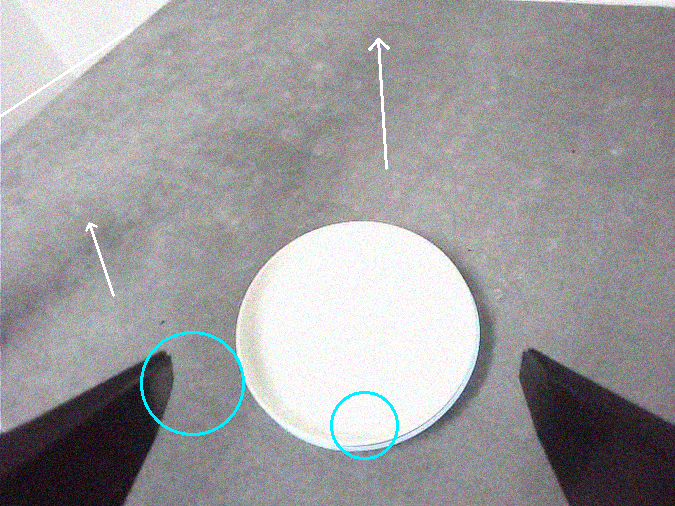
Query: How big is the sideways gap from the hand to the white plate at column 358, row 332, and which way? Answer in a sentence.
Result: Relative to the jaws, the side-to-side position of the white plate at column 358, row 332 is 11 mm to the right.
